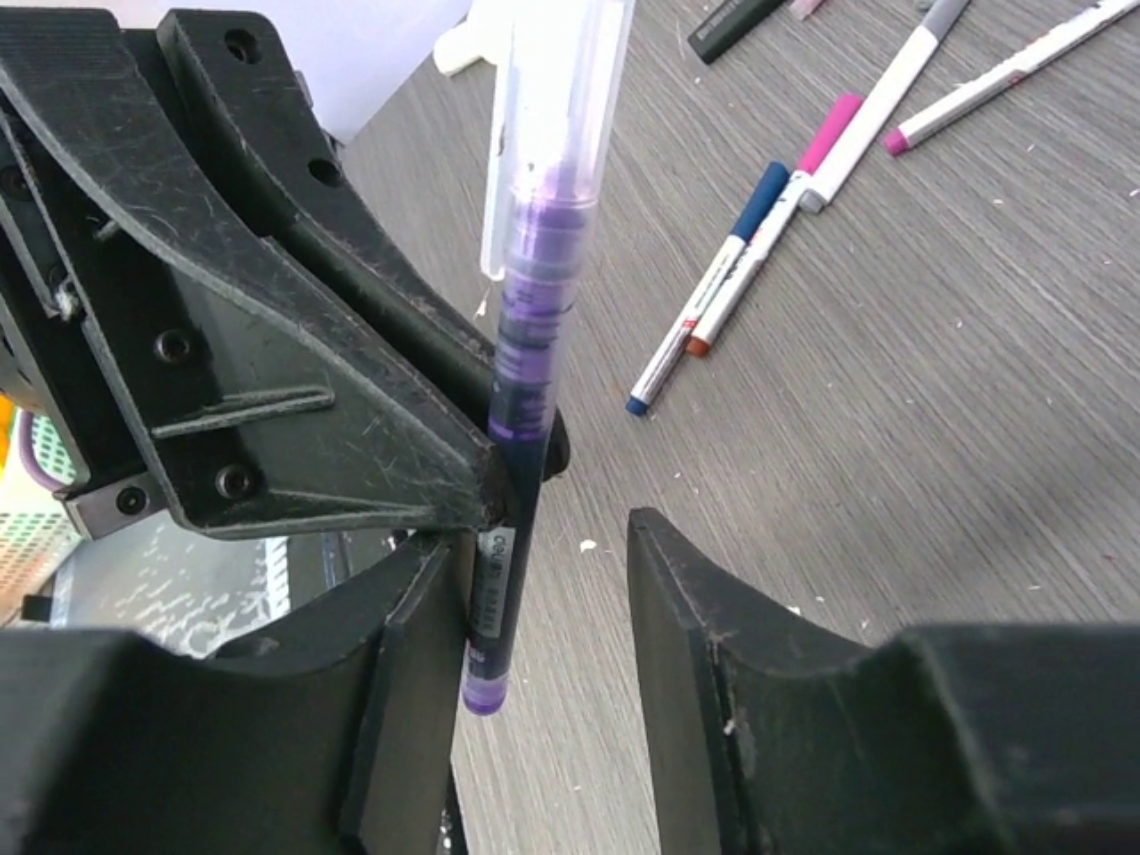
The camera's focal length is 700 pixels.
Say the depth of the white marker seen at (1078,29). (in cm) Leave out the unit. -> 27.3
